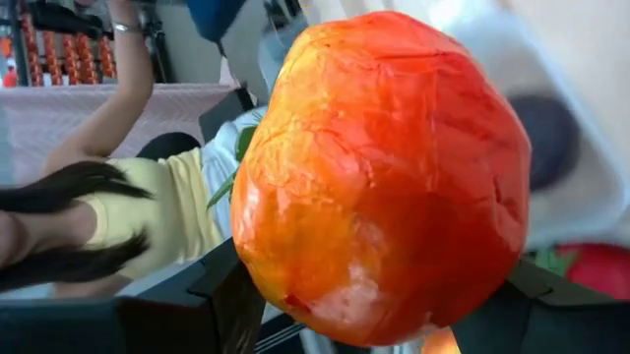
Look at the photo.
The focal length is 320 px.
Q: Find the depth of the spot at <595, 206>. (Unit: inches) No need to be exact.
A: ~8 inches.
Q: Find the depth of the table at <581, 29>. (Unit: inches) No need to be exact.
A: ~8 inches.
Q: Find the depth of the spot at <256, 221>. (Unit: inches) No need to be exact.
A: ~3 inches.
